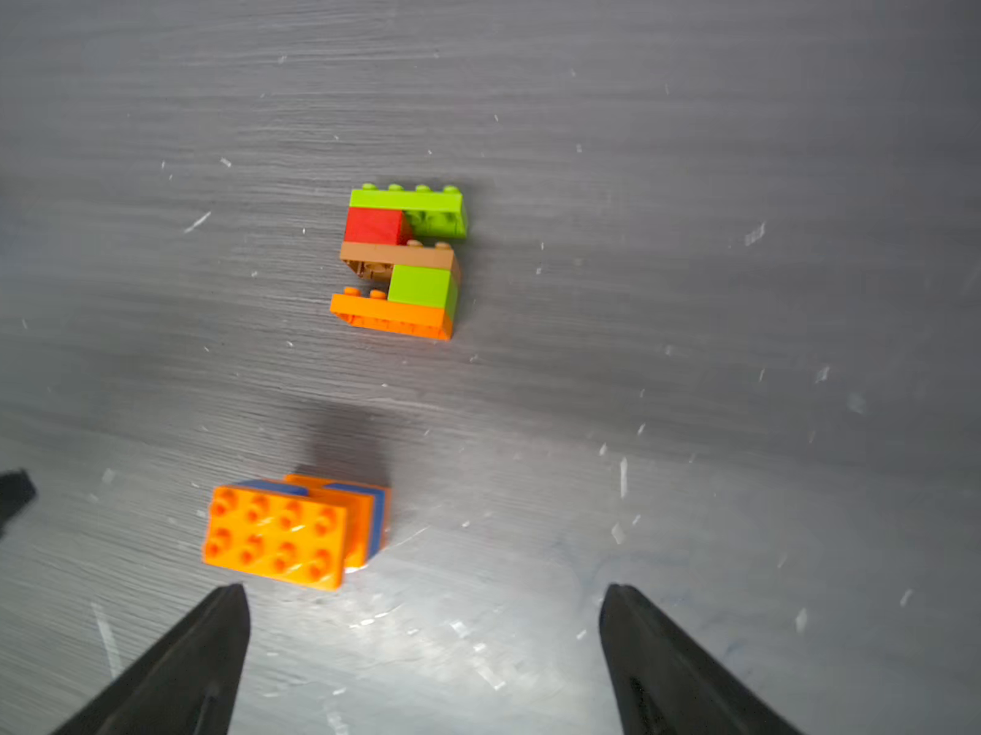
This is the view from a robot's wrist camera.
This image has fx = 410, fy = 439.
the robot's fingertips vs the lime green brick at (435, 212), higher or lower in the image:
lower
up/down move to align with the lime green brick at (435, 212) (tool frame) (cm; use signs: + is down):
-6
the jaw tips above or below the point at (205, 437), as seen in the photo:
below
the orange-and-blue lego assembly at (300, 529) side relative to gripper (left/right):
left
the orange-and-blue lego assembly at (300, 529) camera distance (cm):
17
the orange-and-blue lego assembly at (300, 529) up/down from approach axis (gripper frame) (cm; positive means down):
4
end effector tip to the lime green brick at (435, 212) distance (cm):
18
